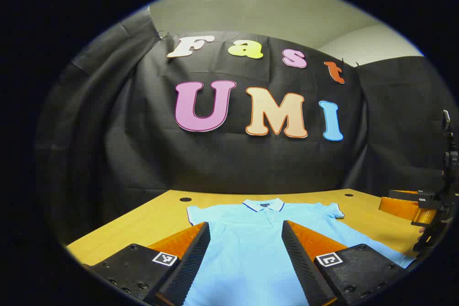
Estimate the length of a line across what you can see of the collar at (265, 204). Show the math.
Physical size ~ 15.1 cm
Endpoints: (243, 204), (284, 204)
Apparent size = 284 - 243 = 41 px
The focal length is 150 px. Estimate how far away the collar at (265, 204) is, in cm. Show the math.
Depth = focal length * physical size / apparent size = 150 * 15.1 / 41 = 55.2 cm
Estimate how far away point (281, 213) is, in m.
0.455
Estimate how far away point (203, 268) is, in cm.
18.1
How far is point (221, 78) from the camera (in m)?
0.653
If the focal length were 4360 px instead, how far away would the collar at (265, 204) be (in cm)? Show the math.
Depth = focal length * physical size / apparent size = 4360 * 15.1 / 41 = 1605.8 cm
